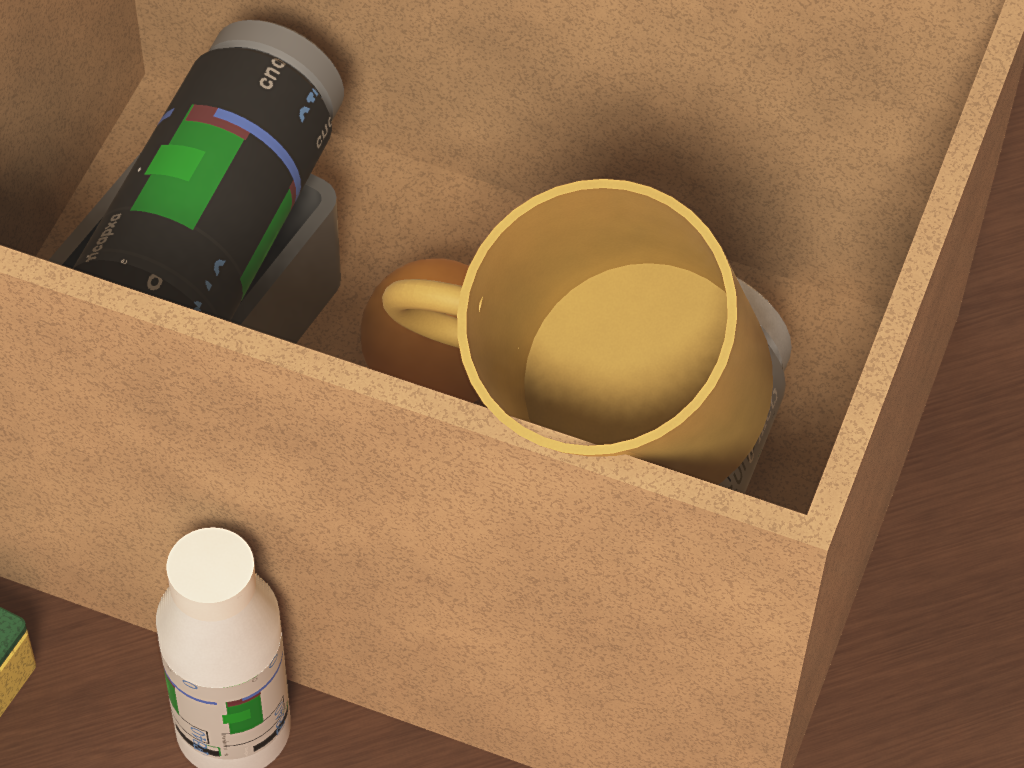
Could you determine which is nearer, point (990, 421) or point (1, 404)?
point (1, 404)

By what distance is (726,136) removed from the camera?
113.0 centimetres

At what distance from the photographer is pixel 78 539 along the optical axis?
3.459 feet

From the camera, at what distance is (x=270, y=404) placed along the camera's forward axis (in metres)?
0.92

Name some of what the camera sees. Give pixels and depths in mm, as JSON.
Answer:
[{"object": "jar", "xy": [220, 171], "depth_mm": 1070}, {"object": "mug", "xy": [606, 329], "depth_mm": 984}]

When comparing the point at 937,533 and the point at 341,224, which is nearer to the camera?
the point at 937,533

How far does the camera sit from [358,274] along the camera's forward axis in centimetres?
118.7

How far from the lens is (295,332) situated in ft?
3.81

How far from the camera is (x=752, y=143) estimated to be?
112.7 centimetres

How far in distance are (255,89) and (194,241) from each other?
74 mm

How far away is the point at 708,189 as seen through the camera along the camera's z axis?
116.1 centimetres

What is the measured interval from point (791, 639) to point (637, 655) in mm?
68

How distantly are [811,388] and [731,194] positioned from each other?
0.283 ft

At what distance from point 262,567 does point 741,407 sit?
0.20 metres

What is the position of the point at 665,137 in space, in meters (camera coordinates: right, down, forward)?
(0.062, -0.100, 1.145)

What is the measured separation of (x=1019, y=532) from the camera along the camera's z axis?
3.694 feet

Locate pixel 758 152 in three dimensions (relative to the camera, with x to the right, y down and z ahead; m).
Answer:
(0.099, -0.093, 1.130)

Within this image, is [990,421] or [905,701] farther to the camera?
[990,421]
